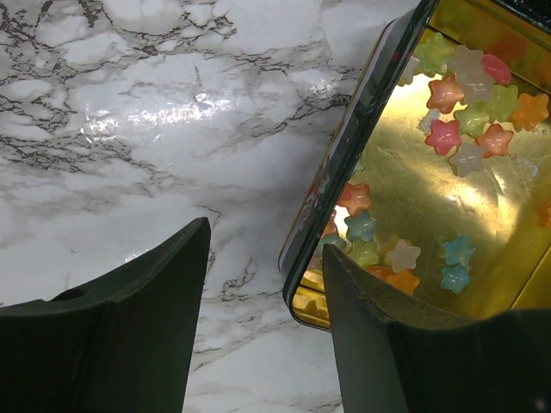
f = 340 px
Q: Out of the surface at (334, 278) and the surface at (428, 138), which is closer in?
A: the surface at (334, 278)
Q: depth of the surface at (133, 208)
A: 20.1 centimeters
Q: Tell me how far into the scene the surface at (89, 99) sits, measured from the camera.
A: 18.4 centimeters
Q: Out of the surface at (339, 343) and the surface at (113, 167), which is closer in?
A: the surface at (339, 343)
Q: I want to know how far the surface at (2, 162) is from the surface at (113, 167).
A: 6.1 centimeters
Q: What's the camera's distance to the surface at (2, 162)?
A: 18.8 centimeters
Q: how far apart the surface at (89, 99) and the surface at (133, 208)
A: 6.5 centimeters
